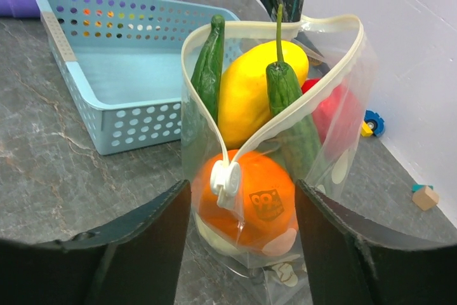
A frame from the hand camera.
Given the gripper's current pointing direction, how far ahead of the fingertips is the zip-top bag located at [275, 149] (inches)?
1.0 inches
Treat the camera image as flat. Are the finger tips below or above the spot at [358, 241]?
above
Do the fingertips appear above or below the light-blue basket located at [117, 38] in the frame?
below
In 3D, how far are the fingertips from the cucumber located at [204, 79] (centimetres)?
8.1 centimetres
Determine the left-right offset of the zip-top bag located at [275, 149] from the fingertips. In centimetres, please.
2.0 centimetres to the right
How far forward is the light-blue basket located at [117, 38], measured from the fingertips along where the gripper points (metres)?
0.307 metres
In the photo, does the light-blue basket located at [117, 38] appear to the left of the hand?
yes
